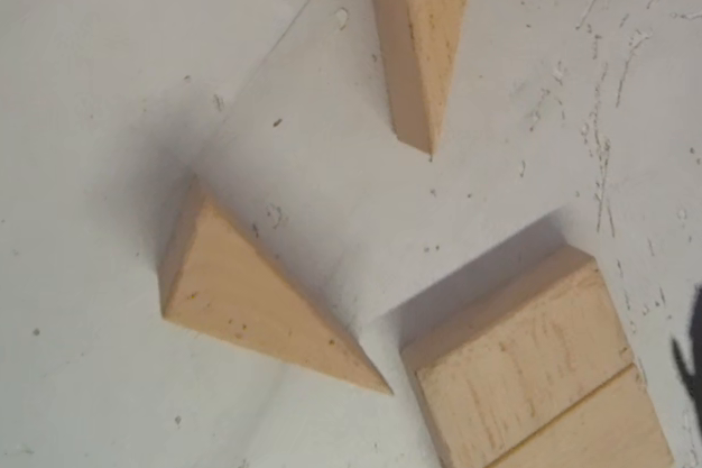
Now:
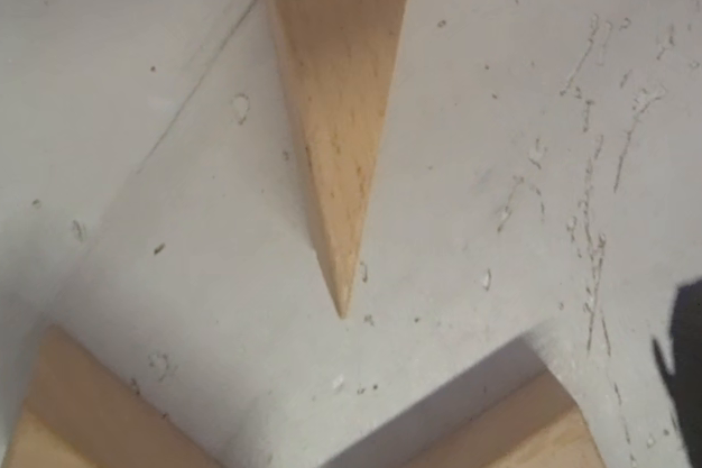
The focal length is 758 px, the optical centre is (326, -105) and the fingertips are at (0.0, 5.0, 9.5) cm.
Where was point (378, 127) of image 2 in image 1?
[461, 16]
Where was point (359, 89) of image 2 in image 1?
out of view
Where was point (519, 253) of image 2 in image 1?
[546, 149]
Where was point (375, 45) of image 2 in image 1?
out of view
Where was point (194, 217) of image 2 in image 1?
[304, 100]
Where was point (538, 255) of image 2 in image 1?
[560, 152]
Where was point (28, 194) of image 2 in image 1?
[182, 71]
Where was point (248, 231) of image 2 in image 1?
[343, 115]
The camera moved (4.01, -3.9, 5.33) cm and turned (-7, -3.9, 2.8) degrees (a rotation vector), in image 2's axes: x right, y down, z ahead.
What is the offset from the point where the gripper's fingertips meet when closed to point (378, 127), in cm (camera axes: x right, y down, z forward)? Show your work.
Match in image 1: (461, 16)
Lens distortion: small
Without the rotation = (461, 16) rotated by (7, 3.9, -2.8) degrees = (517, -85)
Shift in y = -85 - 127 = -212 px
Pixels from centre = -85 - (-105) = 20 px
Depth = (focal length * move down - pixels from centre * move ahead) / shift = (758 * (-3.9) - 20 * 5.33) / (-212) = (-2956.2 - 106.6) / (-212) = -3062.8 / (-212) = 14.4 cm
Right of the camera ~ 1.0 cm
Down from the camera ~ 4.2 cm
From the fingertips = (right, down, depth) - fingertips = (1.0, 4.2, 14.4) - (0.0, 5.0, 9.5) = (1.0, -0.8, 4.9) cm
If I closed now, would that point be between the fingertips? no
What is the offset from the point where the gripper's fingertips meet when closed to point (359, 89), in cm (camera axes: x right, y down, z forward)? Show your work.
Match in image 1: out of view, so can't triangulate
Depth by eye ~ 14.6 cm
Right of the camera ~ 0.6 cm
Down from the camera ~ 3.5 cm
From the fingertips = (right, down, depth) - fingertips = (0.6, 3.5, 14.6) - (0.0, 5.0, 9.5) = (0.6, -1.5, 5.1) cm
If I closed now, would that point be between the fingertips? no
